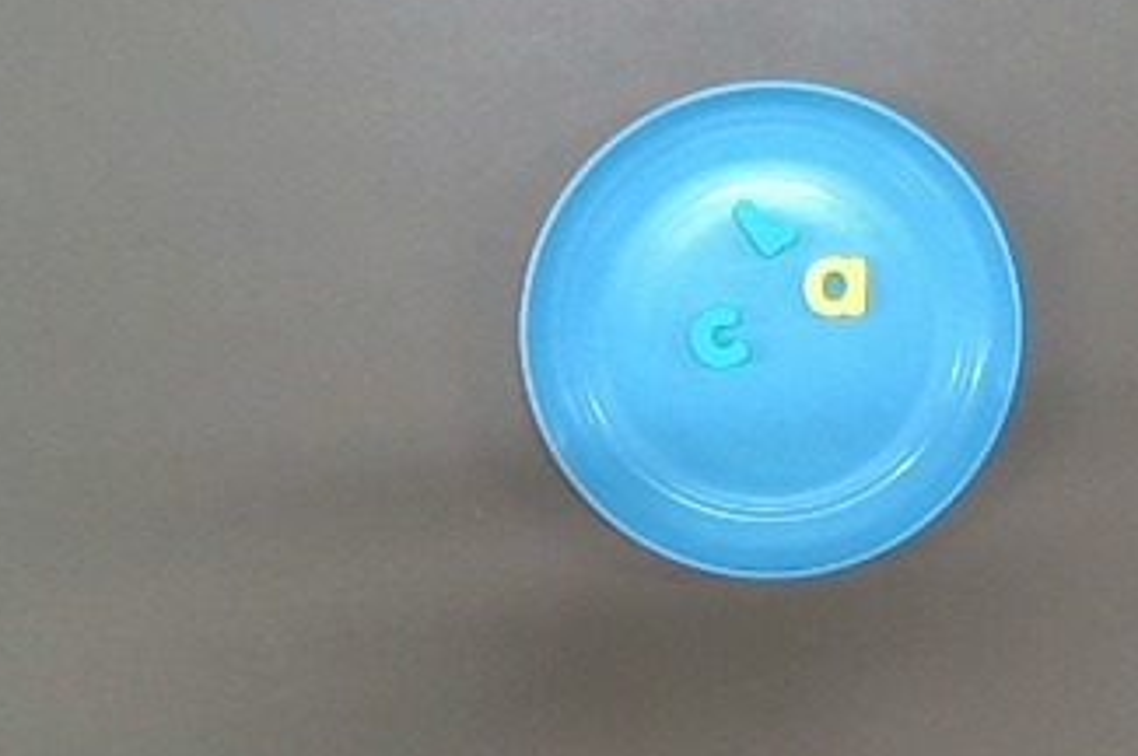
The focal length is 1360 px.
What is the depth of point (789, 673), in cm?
57.6
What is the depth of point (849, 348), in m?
0.56
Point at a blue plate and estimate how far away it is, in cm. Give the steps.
Position in the image: (772, 316)
Opposite edges: (523, 330), (1020, 330)
Size in the image = 1020 − 523 = 497 px
Real size ≈ 19.8 cm
Depth = focal length × real size / size in the image = 1360 × 19.8 / 497 = 54.2 cm
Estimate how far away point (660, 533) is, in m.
0.55
